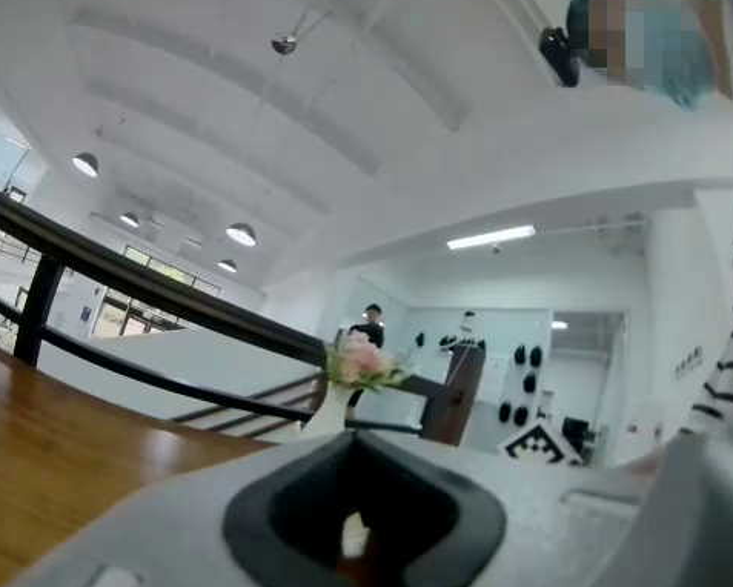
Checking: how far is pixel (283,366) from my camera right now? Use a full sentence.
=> The range from the camera to pixel (283,366) is 2.18 meters.
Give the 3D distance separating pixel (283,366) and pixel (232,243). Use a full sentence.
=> As the crow flies, pixel (283,366) to pixel (232,243) is 5.11 meters.
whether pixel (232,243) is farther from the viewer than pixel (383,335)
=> Yep
